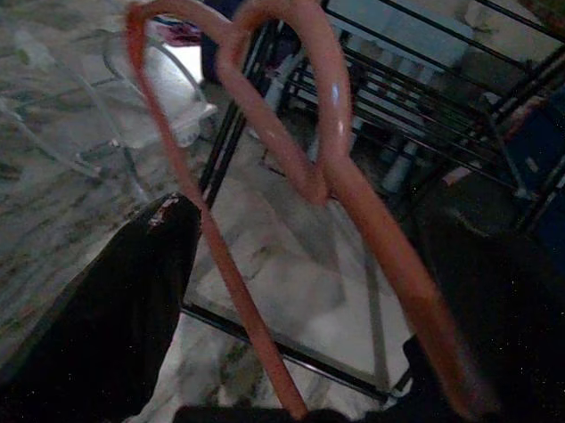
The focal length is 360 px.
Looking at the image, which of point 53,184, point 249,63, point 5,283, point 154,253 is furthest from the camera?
point 53,184

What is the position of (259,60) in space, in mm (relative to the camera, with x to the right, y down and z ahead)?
(-37, -248, 587)

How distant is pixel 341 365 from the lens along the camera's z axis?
0.83 metres

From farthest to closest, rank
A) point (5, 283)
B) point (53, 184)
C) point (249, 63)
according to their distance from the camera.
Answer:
point (53, 184), point (5, 283), point (249, 63)

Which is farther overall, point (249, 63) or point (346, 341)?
point (346, 341)

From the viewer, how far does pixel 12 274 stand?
74.3cm

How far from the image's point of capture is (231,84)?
5.24 inches

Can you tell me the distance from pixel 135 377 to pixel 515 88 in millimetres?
1053

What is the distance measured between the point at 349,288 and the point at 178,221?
961mm

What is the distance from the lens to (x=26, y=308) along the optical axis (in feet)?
2.32

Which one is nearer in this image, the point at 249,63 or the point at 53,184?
the point at 249,63

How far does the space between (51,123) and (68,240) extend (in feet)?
1.44

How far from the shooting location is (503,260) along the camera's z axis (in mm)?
70

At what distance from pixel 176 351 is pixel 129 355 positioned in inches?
29.19

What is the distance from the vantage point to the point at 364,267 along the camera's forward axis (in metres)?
1.07

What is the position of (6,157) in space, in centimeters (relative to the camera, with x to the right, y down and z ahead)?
(-70.9, -14.0, 92.7)

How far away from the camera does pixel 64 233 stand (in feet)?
2.75

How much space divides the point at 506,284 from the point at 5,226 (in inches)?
38.98

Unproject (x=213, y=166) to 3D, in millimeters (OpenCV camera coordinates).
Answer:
(-125, -81, 654)

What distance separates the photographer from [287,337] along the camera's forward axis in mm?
836

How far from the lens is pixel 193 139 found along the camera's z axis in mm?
1004

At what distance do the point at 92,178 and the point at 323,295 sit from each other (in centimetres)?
69.1

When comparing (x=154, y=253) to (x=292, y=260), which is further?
(x=292, y=260)
